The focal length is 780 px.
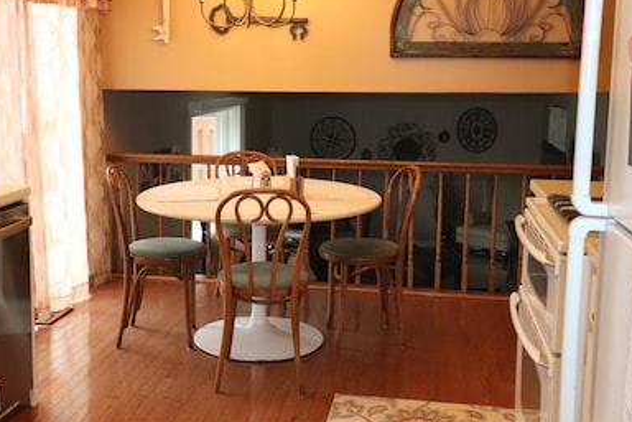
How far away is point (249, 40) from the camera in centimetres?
485

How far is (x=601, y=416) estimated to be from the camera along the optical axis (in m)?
1.46

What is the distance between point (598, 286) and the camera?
1.49m

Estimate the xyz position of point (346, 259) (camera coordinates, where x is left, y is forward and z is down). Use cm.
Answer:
(-15, 387, 24)

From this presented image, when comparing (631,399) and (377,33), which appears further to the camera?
(377,33)

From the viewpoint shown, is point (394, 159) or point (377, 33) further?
point (394, 159)

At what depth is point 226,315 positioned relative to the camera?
3353mm

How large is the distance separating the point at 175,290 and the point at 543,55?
2.61 meters

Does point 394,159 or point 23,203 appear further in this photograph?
point 394,159

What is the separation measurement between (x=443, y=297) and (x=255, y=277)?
5.65 feet

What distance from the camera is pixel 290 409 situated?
3195 mm

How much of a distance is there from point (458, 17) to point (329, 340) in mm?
2048

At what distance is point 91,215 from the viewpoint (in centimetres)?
486

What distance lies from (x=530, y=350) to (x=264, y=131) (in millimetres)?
4157

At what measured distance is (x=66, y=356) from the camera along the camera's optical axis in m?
3.71

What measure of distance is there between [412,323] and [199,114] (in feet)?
7.39

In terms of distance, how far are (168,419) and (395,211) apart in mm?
3577

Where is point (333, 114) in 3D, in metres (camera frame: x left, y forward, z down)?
(-0.13, 6.06, -0.75)

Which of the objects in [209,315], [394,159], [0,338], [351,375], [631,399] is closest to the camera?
[631,399]

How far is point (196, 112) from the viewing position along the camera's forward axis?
5552mm

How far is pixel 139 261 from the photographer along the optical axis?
381 cm

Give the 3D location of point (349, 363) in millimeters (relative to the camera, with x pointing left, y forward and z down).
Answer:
(-155, 3713, 712)

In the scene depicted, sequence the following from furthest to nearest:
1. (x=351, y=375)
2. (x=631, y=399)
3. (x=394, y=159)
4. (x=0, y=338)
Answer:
(x=394, y=159) → (x=351, y=375) → (x=0, y=338) → (x=631, y=399)
